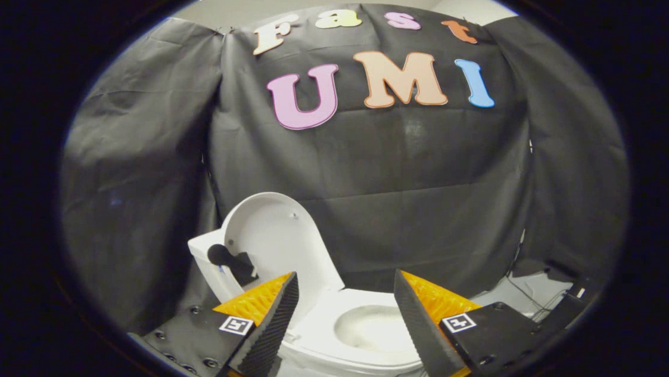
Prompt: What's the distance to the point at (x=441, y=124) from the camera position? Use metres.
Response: around 0.654 m

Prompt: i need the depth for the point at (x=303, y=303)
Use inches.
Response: around 18.2 in

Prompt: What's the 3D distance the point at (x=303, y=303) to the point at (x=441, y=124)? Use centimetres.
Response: around 86.7 cm

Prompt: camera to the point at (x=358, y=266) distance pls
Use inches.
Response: around 30.3 in

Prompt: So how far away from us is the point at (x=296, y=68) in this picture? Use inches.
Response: around 26.9 in

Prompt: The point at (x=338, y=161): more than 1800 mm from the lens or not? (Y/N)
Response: N

